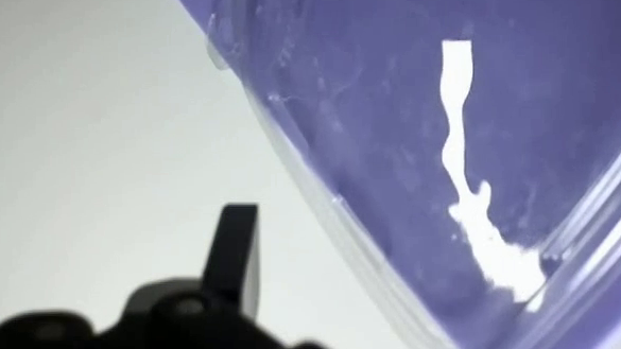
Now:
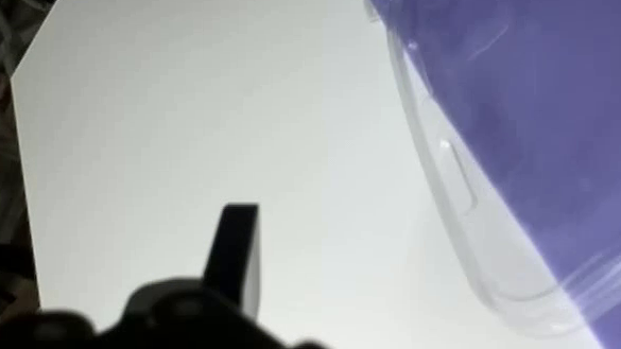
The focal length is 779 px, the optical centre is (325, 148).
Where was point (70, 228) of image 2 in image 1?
out of view
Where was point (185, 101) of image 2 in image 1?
[39, 127]
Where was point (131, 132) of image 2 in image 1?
out of view
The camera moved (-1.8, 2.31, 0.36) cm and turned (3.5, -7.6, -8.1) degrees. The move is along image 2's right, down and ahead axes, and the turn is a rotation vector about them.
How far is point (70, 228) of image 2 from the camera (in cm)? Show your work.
In image 1: out of view, so can't triangulate
Estimated depth ≈ 48.9 cm
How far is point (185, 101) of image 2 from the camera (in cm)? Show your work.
In image 1: (39, 127)
Lens distortion: small
With the camera's turn undone = (39, 127) rotated by (-3.5, 7.6, 8.1) degrees = (154, 143)
Disparity in y = 143 - 101 = 42 px
Pixels from centre = 143 - 148 = -5 px
Depth = (focal length × move down - pixels from centre × move ahead) / disparity = (779 × 2.31 - (-5) × 0.36) / 42 = (1799.49 - (-1.8)) / 42 = 1801.29 / 42 = 42.9 cm
